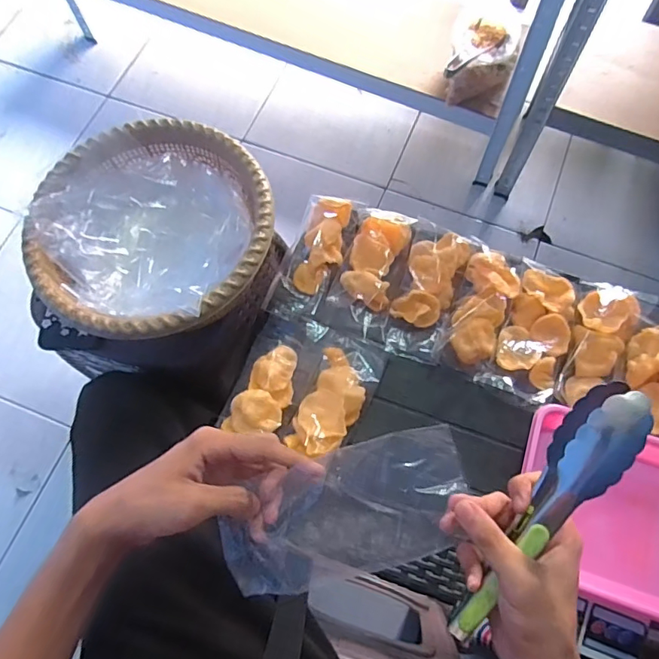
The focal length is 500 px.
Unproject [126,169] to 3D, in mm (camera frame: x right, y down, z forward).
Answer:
(-252, -201, 644)

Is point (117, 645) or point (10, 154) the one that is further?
point (10, 154)

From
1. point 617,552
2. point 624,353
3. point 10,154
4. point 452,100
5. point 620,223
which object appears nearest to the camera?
point 617,552

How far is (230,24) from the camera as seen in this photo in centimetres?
143.3

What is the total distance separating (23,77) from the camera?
142.0 centimetres

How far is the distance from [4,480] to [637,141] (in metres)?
1.477

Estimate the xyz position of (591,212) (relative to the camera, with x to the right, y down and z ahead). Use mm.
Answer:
(684, -305, 1244)

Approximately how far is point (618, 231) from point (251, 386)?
1.079m

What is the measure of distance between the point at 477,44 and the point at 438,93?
4.66 inches

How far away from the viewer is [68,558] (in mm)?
343

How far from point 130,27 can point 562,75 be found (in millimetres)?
1168

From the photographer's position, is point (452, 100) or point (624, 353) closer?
point (624, 353)

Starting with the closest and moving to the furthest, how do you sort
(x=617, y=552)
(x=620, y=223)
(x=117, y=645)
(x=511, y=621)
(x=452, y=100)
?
1. (x=511, y=621)
2. (x=117, y=645)
3. (x=617, y=552)
4. (x=452, y=100)
5. (x=620, y=223)

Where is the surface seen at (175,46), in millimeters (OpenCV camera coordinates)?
(-428, -796, 1438)

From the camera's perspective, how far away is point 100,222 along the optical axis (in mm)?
607

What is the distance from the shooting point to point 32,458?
1.092 meters

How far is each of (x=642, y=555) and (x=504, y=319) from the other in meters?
0.310

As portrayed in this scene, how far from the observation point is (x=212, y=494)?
35.4 centimetres

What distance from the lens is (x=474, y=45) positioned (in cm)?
100.2

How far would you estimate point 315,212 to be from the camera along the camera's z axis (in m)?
0.687

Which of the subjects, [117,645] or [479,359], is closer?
[117,645]

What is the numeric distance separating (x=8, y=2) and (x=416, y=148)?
1277 millimetres

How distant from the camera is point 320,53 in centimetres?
144.9
